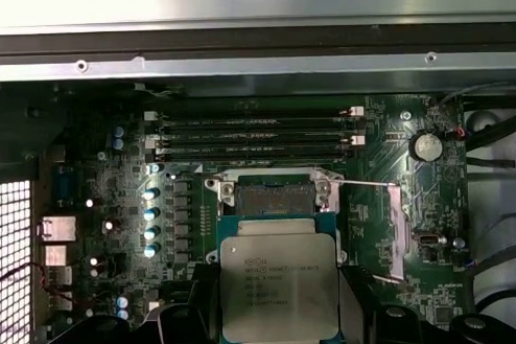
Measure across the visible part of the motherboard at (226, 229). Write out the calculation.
True span ≈ 30.2 cm
Edge pixels: (43, 231), (467, 228)
Apparent span = √((467 - 43)² + (231 - 228)²) = 424 px
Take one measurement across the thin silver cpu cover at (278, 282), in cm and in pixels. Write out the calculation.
True span ≈ 3.6 cm
Edge pixels: (278, 235), (280, 340)
Apparent span = √((280 - 278)² + (340 - 235)²) = 105 px
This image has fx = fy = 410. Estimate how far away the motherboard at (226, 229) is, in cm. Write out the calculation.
Depth = focal length × true span / apparent span = 410 × 30.2 / 424 = 29.2 cm
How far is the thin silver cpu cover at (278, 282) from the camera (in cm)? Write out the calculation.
Depth = focal length × true span / apparent span = 410 × 3.6 / 105 = 14.1 cm
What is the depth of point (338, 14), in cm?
33.2
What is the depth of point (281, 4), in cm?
33.5
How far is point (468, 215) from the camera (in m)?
0.30
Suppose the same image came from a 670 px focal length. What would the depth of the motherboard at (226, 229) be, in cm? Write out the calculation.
Depth = focal length × true span / apparent span = 670 × 30.2 / 424 = 47.7 cm
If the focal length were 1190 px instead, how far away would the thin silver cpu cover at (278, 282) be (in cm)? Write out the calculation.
Depth = focal length × true span / apparent span = 1190 × 3.6 / 105 = 40.8 cm
